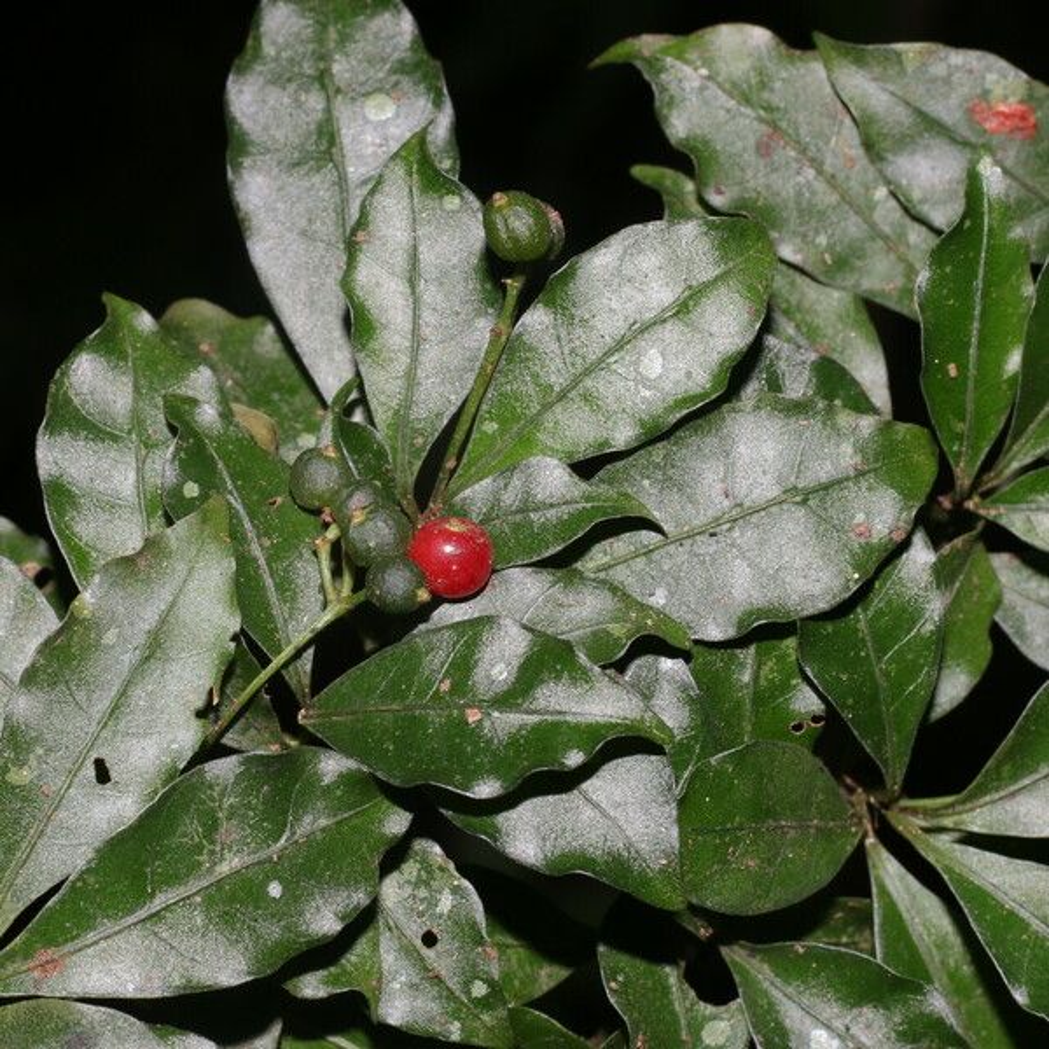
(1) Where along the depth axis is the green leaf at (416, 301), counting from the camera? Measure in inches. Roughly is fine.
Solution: roughly 8 in
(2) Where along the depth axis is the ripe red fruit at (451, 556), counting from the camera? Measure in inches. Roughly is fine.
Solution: roughly 8 in
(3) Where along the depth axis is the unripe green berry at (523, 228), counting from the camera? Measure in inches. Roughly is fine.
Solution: roughly 8 in
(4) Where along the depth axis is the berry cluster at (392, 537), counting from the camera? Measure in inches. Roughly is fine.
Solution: roughly 8 in
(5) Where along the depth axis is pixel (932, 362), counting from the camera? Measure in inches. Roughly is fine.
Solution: roughly 9 in
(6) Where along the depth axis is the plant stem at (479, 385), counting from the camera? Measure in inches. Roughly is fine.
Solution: roughly 8 in
